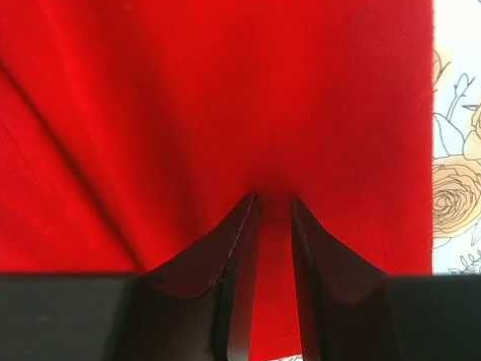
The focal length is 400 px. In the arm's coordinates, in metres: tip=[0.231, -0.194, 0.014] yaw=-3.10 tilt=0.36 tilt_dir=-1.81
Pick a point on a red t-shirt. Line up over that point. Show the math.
Red t-shirt: pixel (165, 61)
Going straight down, the gripper lands at: (272, 204)
Gap right in the image ≈ -0.032 m
Gap up in the image ≈ 0.055 m
Image right, in the arm's axes = (cos(yaw), sin(yaw)) = (cos(-3.10), sin(-3.10)) = (-0.999, -0.042)
Image up, in the arm's axes = (-sin(yaw), cos(yaw)) = (0.042, -0.999)
Move = gap right · image right + gap up · image up = -0.032 · (-0.999, -0.042) + 0.055 · (0.042, -0.999) = (0.034, -0.054) m
New position = tip + move = (0.231, -0.194) + (0.034, -0.054) = (0.265, -0.248) m
Distance to move = √(0.034² + (-0.054)²) = 0.064 m
Lined up before moving (within 0.02 m)? 0.064 ≥ 0.02, so no
